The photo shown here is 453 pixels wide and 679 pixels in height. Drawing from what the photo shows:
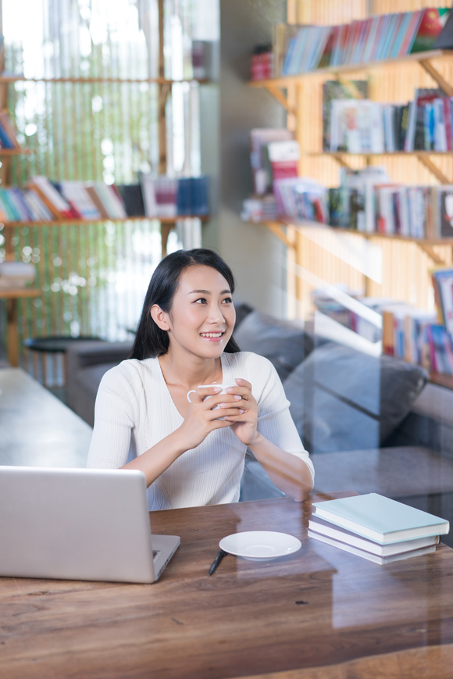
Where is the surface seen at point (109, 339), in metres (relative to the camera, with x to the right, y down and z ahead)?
(-0.54, 0.00, 4.03)

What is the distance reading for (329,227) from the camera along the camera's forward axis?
3.12 m

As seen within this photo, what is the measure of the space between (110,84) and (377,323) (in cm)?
252

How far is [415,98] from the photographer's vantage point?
2.64 metres

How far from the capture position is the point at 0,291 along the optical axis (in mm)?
4274

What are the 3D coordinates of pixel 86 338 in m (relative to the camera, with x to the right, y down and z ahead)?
(-0.68, 0.00, 4.18)

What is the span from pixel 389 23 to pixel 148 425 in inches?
69.1

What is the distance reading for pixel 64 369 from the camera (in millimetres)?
4140

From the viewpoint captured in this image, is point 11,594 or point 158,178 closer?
point 11,594

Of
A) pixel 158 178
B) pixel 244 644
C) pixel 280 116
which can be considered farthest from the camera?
pixel 158 178

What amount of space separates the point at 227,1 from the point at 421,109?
3.03ft

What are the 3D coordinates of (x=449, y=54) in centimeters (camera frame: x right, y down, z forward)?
(60, -77, 238)

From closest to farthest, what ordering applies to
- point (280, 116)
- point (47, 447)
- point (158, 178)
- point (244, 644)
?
point (244, 644) < point (47, 447) < point (280, 116) < point (158, 178)

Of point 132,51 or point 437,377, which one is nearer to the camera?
point 437,377

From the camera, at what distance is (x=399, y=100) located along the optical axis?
2762 millimetres

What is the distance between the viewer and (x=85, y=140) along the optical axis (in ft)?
15.0

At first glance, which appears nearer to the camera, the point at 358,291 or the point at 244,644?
the point at 244,644

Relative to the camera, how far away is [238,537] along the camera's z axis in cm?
125

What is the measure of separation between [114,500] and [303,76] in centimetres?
250

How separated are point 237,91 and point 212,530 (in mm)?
2661

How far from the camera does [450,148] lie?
7.99 feet

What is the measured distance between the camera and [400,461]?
238 centimetres

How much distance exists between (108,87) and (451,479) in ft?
9.92
